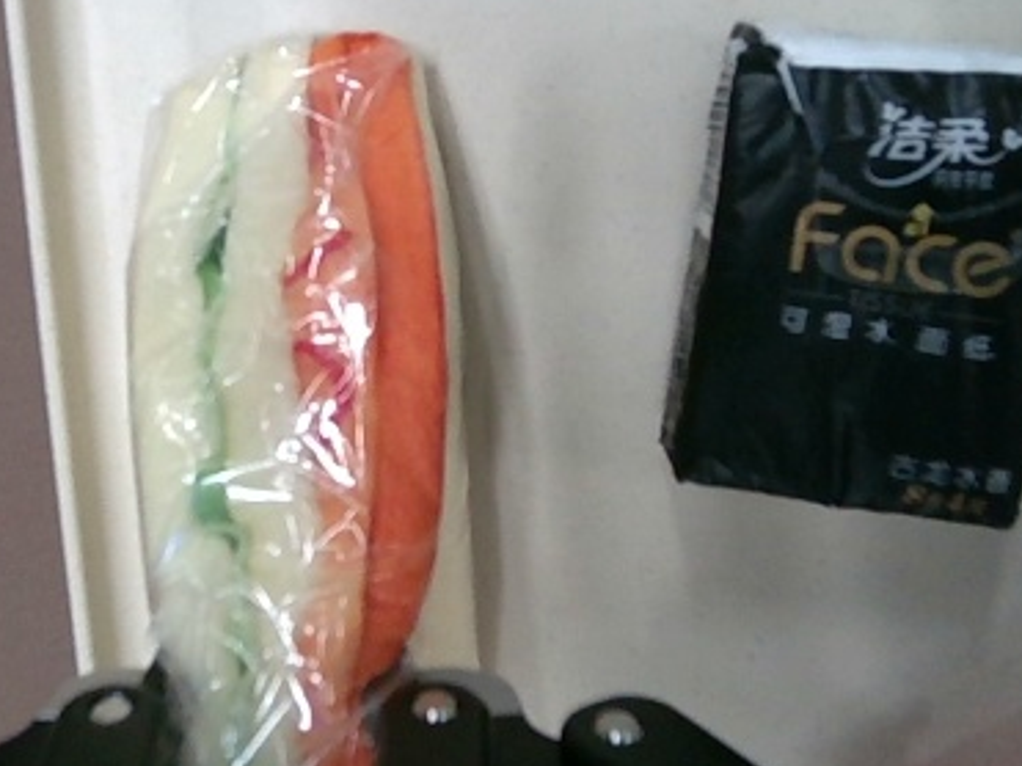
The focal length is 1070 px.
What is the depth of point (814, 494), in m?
0.165
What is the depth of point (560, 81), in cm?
18.7
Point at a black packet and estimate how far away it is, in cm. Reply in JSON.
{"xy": [893, 188], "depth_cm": 15.5}
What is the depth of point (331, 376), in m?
0.156
